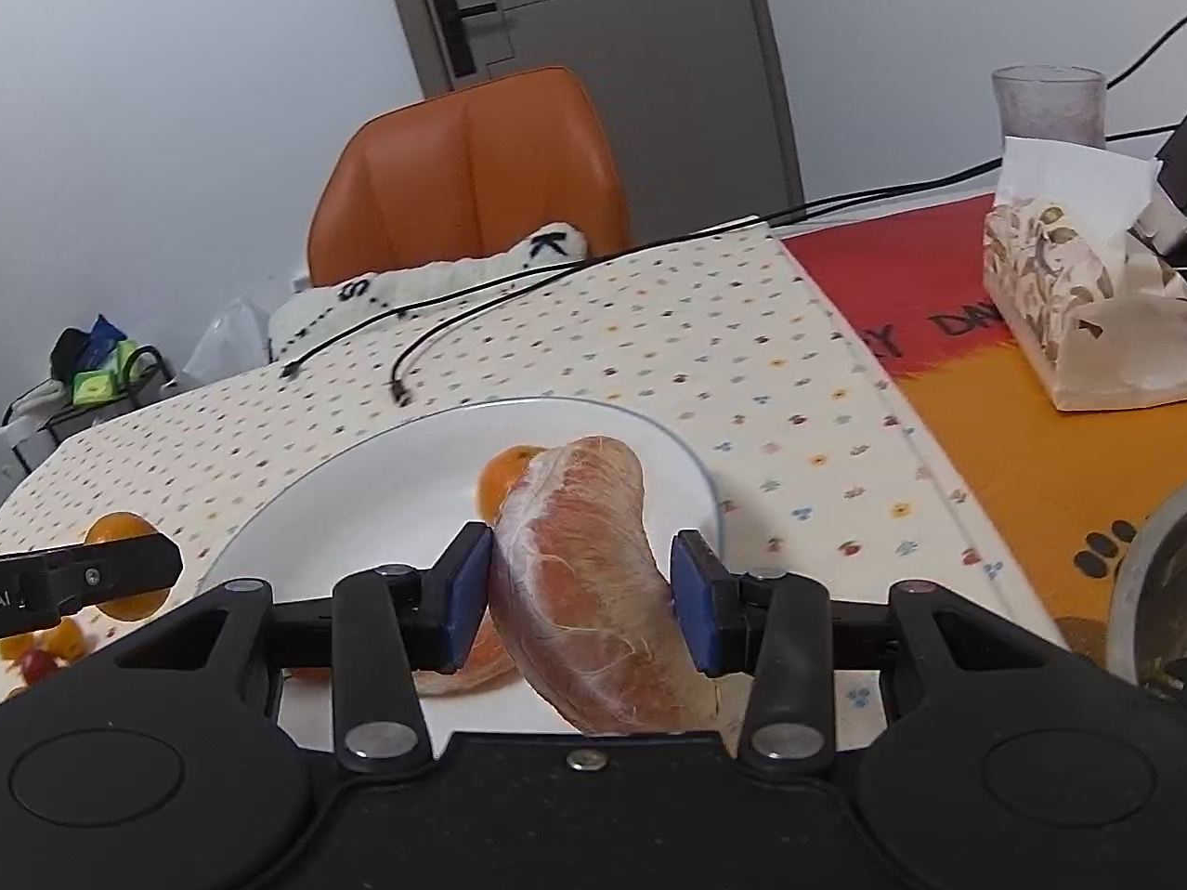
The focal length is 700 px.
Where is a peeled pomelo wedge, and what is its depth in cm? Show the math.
Position in the image: (595, 580)
Opposite edges: (496, 633), (664, 577)
Span in pixels = √((664 − 496)² + (633 − 577)²) = 177 px
True span ≈ 3.1 cm
Distance = focal length × true span ÷ span in pixels = 700 × 3.1 ÷ 177 = 12.3 cm
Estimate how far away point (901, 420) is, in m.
0.283
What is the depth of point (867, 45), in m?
1.127
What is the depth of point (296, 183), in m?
1.649
